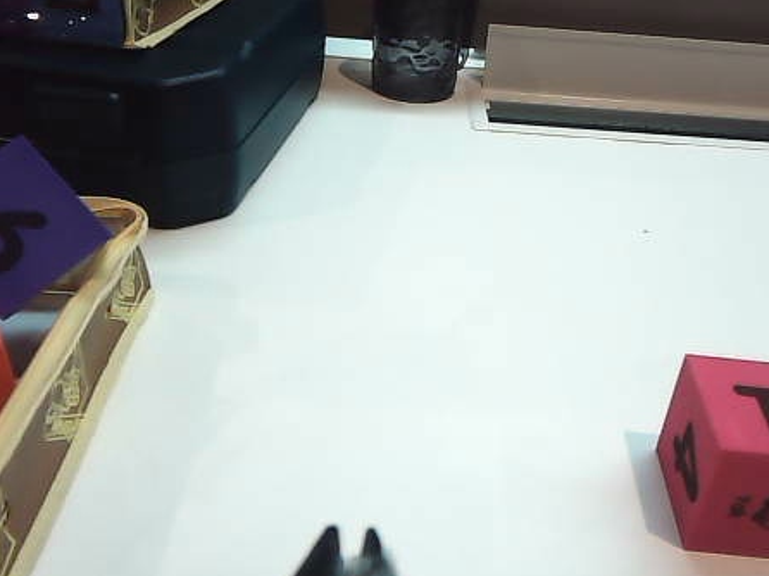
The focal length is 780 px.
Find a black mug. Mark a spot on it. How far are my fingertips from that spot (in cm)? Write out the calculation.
Where the fingertips would meet: pixel (348, 559), depth ≈ 9.5 cm
Black mug: pixel (423, 6), depth ≈ 62.3 cm
Ahead = object depth - fingertip depth = 62.3 - 9.5 = 52.8 cm
Right of the fingertips ≈ 0.8 cm
Down from the fingertips ≈ -22.8 cm
Distance = √(ahead² + right² + down²) = √(52.8² + 0.8² + (-22.8)²) = 57.5 cm
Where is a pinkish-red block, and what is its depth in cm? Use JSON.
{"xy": [764, 463], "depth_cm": 26.0}
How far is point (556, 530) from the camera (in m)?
0.29
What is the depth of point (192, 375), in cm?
34.3
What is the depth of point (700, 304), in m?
0.42
